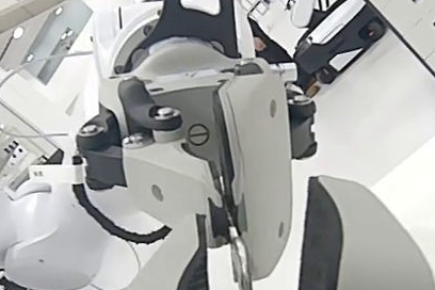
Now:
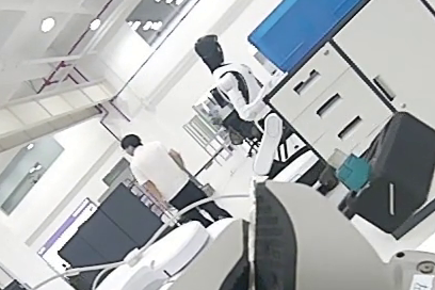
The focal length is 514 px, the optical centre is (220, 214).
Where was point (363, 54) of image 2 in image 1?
out of view
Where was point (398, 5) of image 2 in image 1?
out of view
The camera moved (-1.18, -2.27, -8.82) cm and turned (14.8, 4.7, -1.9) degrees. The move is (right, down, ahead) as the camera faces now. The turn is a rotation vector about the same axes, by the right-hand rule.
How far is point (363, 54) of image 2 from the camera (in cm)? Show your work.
Same point in image 1: out of view, so can't triangulate
Depth by eye ≈ 215.0 cm
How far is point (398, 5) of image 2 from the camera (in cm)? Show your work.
Same point in image 1: out of view, so can't triangulate
Depth by eye ≈ 207.2 cm
